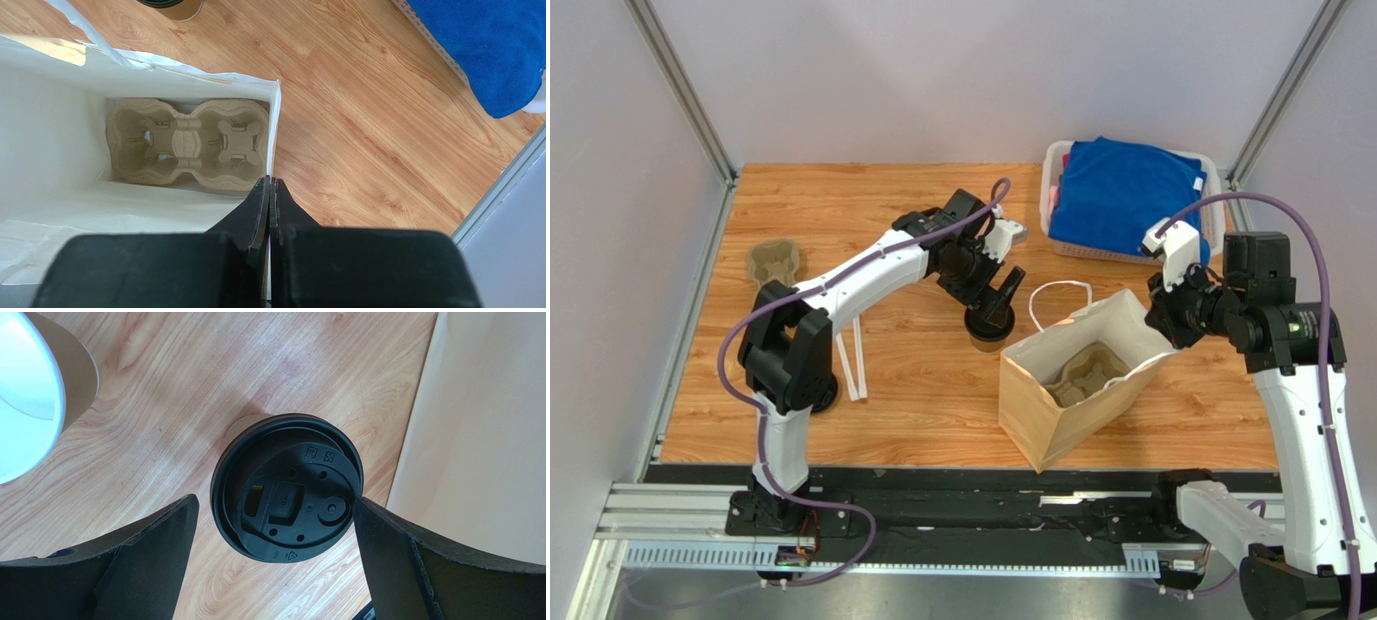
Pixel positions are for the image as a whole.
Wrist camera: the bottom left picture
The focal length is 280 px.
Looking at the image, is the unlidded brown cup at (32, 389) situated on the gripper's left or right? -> left
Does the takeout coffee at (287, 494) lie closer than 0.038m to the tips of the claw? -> yes
